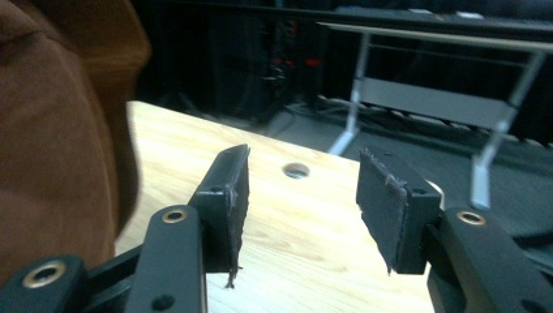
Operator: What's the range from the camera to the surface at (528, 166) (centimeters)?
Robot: 159.4 centimeters.
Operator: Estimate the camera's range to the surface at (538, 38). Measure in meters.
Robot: 0.835 meters.
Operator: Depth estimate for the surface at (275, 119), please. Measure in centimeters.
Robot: 203.9 centimeters.
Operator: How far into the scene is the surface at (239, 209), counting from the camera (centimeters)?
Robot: 8.4 centimeters.
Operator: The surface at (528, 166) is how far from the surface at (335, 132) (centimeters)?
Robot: 109.9 centimeters.
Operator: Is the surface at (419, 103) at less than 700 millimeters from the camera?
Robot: No.
